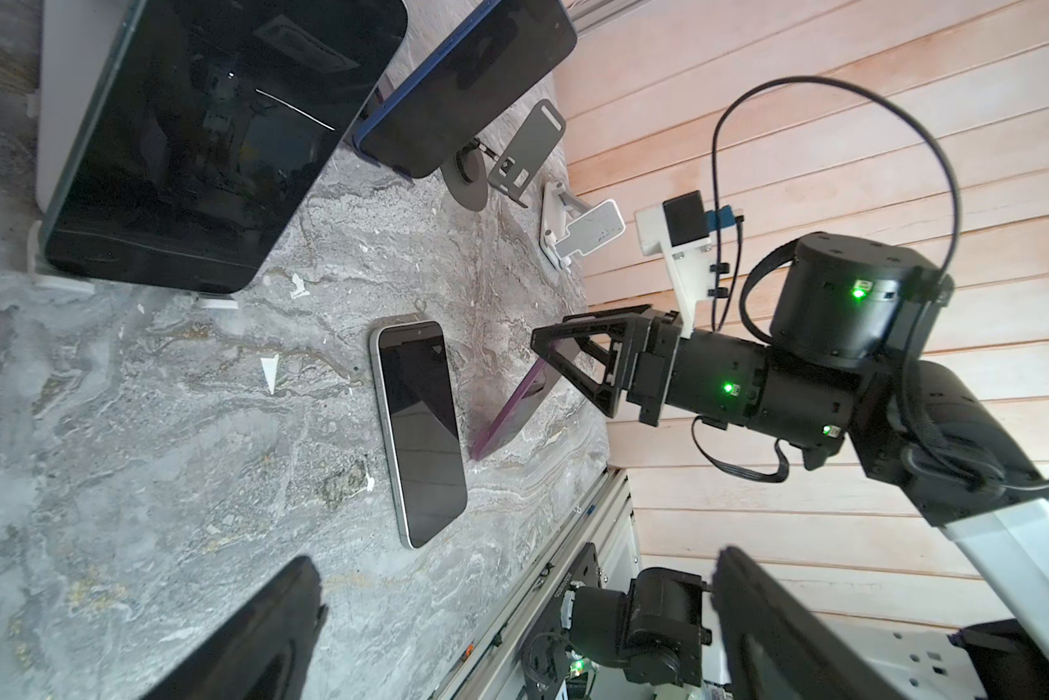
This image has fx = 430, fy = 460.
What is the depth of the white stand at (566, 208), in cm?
62.1
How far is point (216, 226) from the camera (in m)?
0.175
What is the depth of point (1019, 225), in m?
0.527
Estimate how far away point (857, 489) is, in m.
0.621
